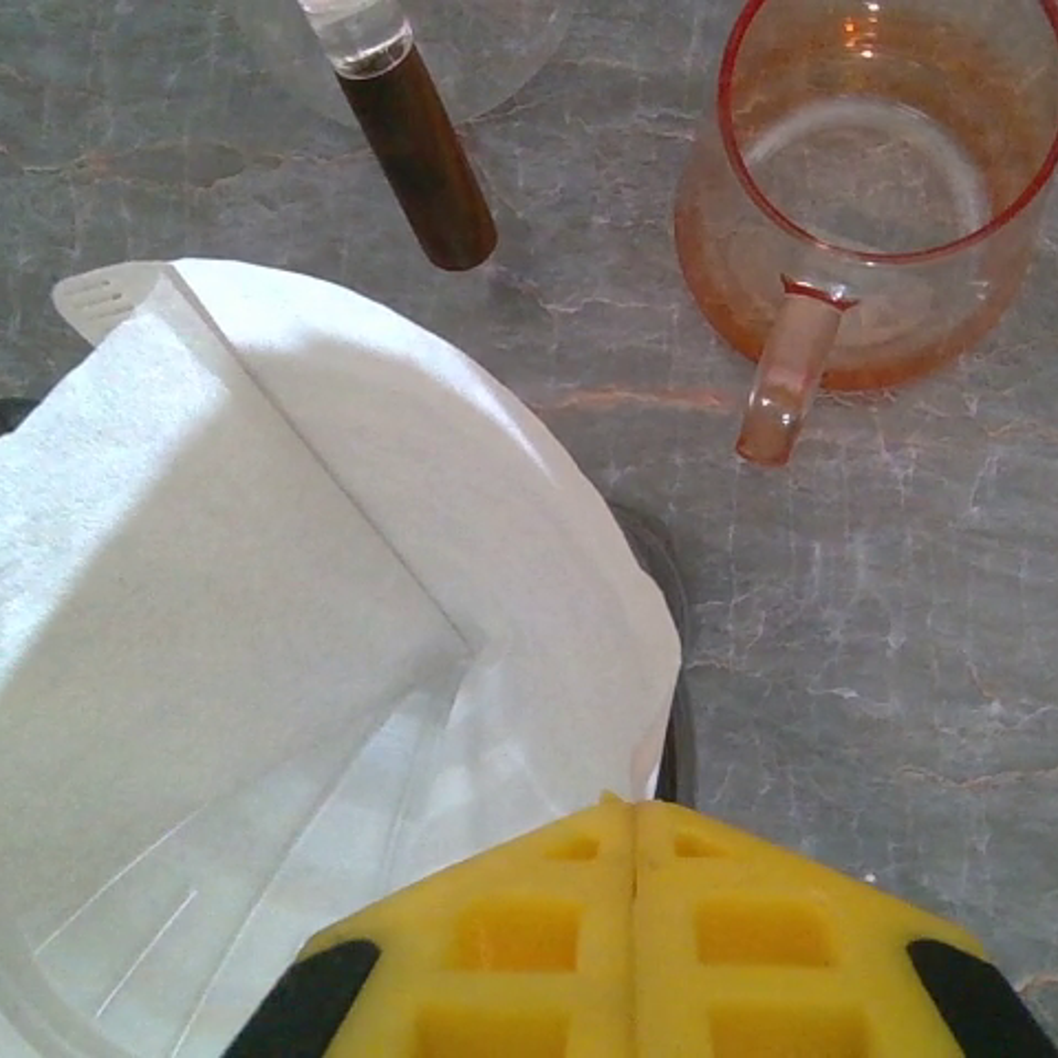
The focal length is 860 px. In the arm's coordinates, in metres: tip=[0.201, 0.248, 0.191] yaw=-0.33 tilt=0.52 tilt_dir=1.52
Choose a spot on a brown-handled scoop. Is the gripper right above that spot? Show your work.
Brown-handled scoop: pixel (422, 166)
Going straight down, the gripper lands at: (729, 660)
Gap right in the image ~ -0.073 m
Gap up in the image ~ 0.130 m
Image right, in the arm's axes = (cos(yaw), sin(yaw)) = (cos(-0.33), sin(-0.33)) = (0.946, -0.324)
Image up, in the arm's axes = (-sin(yaw), cos(yaw)) = (0.324, 0.946)
Move = gap right * image right + gap up * image up = -0.073 * (0.946, -0.324) + 0.130 * (0.324, 0.946) = (-0.027, 0.147) m
Target = tip + move = (0.201, 0.248) + (-0.027, 0.147) = (0.174, 0.395) m
Distance to move = sqrt((-0.027)**2 + 0.147**2) = 0.149 m
Lined up (within 0.02 m)? 0.149 >= 0.02, so no
